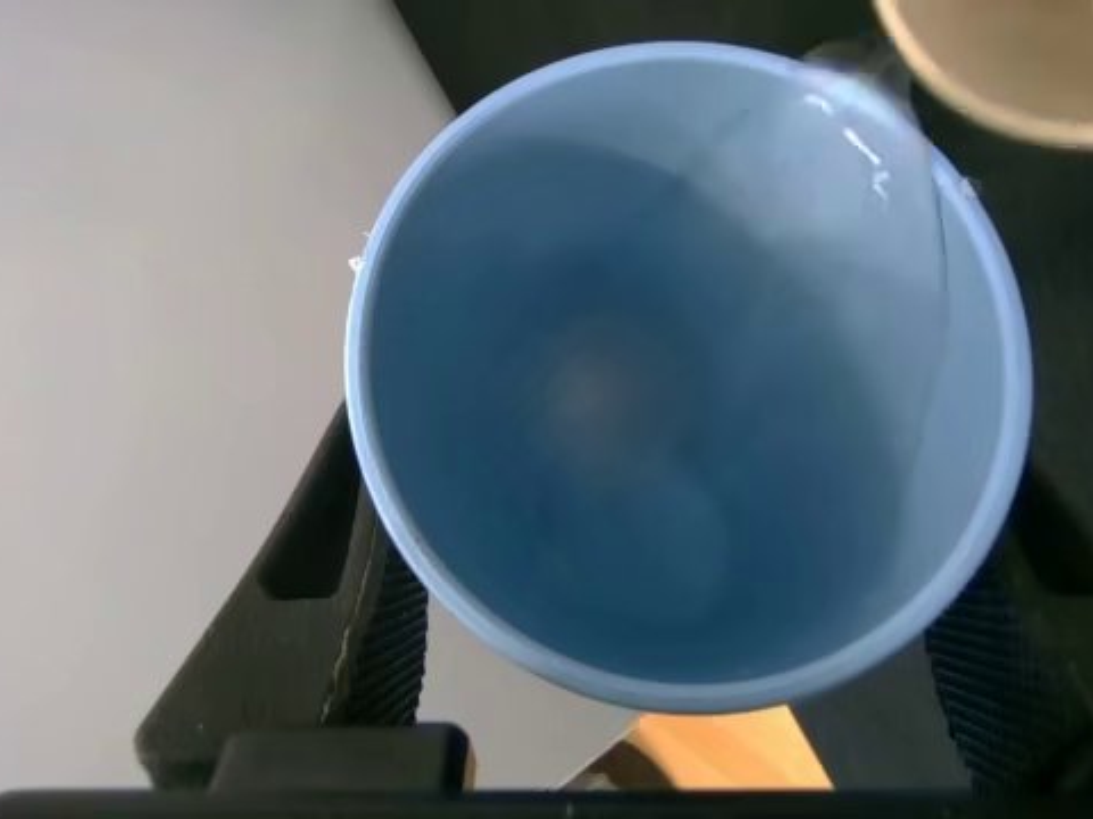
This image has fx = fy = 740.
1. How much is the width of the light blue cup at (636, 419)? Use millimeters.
70 millimeters wide.
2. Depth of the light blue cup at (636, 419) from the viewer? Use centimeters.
Somewhere near 13.1 centimeters.
